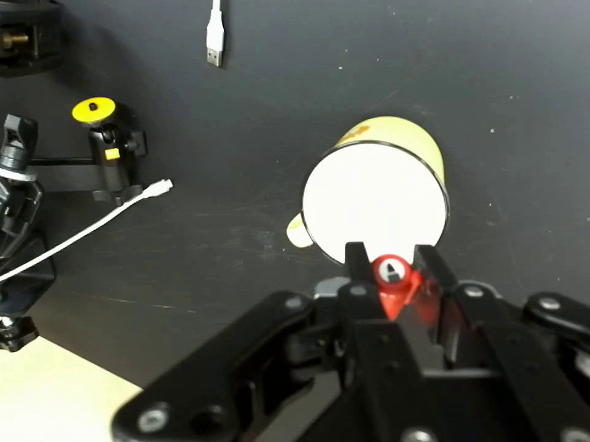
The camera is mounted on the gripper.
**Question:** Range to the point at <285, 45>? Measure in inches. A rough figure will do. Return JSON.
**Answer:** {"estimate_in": 14}

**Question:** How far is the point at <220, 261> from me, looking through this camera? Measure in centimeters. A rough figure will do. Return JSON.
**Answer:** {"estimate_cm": 47}

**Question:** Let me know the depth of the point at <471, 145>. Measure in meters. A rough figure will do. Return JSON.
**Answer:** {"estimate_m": 0.34}

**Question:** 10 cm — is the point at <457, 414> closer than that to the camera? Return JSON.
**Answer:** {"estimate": true}

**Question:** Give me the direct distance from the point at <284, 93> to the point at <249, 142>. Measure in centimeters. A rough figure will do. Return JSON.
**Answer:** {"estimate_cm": 6}

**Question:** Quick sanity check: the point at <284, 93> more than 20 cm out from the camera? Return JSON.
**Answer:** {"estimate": true}

